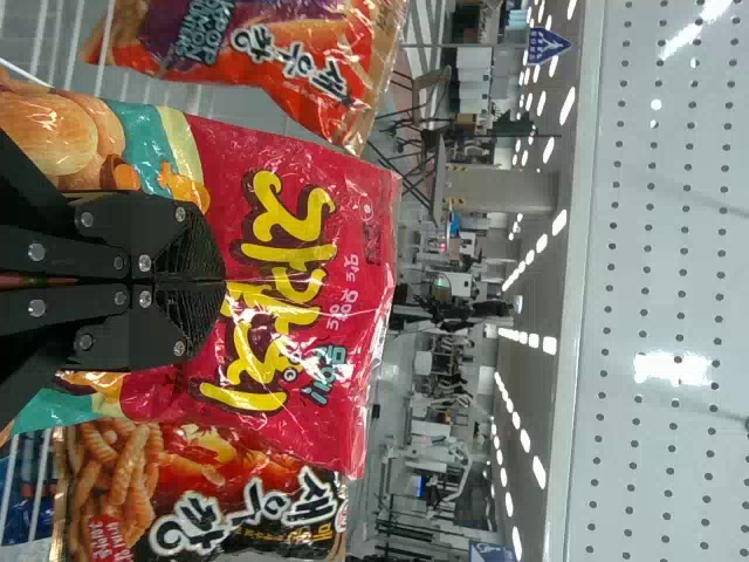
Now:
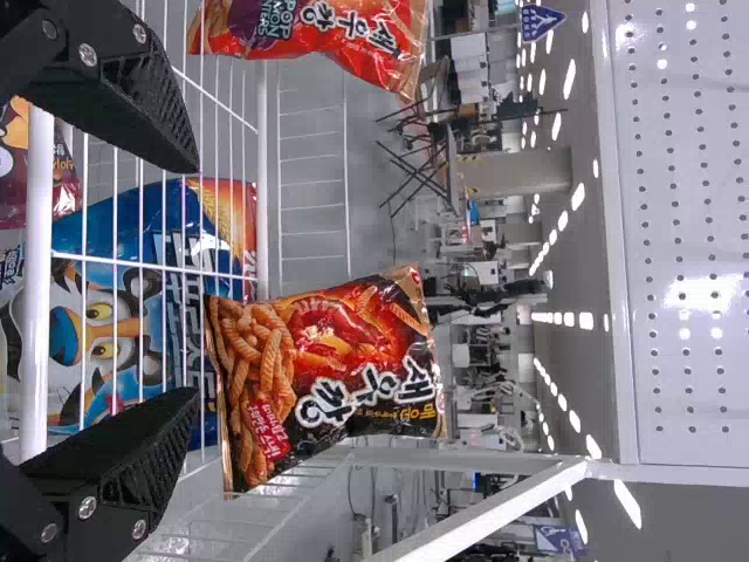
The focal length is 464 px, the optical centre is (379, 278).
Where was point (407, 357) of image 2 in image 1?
[306, 470]
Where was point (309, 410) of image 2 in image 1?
[168, 534]
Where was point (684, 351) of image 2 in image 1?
[627, 508]
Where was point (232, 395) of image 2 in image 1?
[74, 503]
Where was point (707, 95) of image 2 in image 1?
[696, 212]
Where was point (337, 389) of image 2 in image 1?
[208, 508]
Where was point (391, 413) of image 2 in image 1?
[276, 536]
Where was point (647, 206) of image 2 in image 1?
[611, 331]
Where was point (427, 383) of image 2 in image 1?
[327, 500]
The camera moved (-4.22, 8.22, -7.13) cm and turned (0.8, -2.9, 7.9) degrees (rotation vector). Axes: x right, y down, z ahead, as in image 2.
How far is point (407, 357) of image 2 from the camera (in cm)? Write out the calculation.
Match in image 1: (306, 470)
Lens distortion: small
Without the rotation = (306, 470) rotated by (-0.8, 2.9, -7.9) degrees = (357, 483)
Shift in y = 483 − 357 = 126 px
Pixels from centre = 483 − 278 = 205 px
Depth = (focal length × move down − pixels from centre × move ahead) ÷ shift = (464 × 8.22 − 205 × (-7.13)) ÷ 126 = (3814.08 − (-1461.65)) ÷ 126 = 5275.73 ÷ 126 = 41.9 cm
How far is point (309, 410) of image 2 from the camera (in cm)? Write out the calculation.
Match in image 1: (168, 534)
Lens distortion: small
Without the rotation = (168, 534) rotated by (-0.8, 2.9, -7.9) degrees = (231, 562)
Shift in y = 562 − 410 = 152 px
Pixels from centre = 562 − 278 = 284 px
Depth = (focal length × move down − pixels from centre × move ahead) ÷ shift = (464 × 8.22 − 284 × (-7.13)) ÷ 152 = (3814.08 − (-2024.92)) ÷ 152 = 5839 ÷ 152 = 38.4 cm
